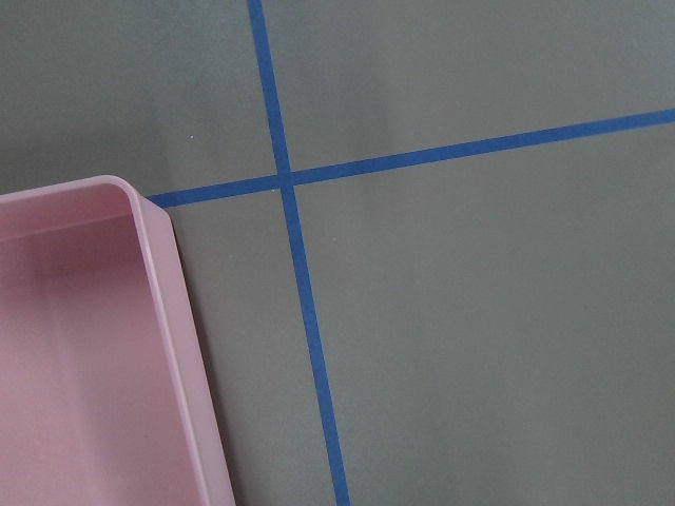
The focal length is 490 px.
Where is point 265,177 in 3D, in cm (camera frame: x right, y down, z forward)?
(-5.3, -5.4, 35.4)

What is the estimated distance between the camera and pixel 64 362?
34.3 centimetres

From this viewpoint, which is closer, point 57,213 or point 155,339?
point 57,213

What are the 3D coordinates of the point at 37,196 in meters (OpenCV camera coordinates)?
(-0.152, -0.028, 0.245)

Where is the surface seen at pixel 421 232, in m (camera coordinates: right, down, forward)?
(0.062, -0.014, 0.367)

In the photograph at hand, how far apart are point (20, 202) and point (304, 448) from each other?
248 mm

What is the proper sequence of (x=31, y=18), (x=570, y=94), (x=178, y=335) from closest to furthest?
(x=178, y=335)
(x=31, y=18)
(x=570, y=94)

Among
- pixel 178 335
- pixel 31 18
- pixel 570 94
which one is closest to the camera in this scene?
pixel 178 335

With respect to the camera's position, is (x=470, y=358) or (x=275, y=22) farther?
(x=470, y=358)

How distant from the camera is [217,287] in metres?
0.354

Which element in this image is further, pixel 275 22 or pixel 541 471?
pixel 541 471

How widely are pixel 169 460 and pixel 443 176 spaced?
289 millimetres

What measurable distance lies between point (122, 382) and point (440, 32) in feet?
1.129

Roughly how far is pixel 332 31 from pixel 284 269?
177mm

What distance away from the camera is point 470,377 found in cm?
37.4

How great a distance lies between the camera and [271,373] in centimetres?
36.0

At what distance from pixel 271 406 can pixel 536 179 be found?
0.263 m

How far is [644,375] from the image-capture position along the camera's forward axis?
1.271 ft

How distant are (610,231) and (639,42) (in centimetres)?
14.8

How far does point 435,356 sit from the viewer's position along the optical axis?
0.371 m

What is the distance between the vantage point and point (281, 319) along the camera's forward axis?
0.359 meters

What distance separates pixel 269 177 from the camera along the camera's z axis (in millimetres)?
355

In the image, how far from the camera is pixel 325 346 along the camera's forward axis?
363 millimetres
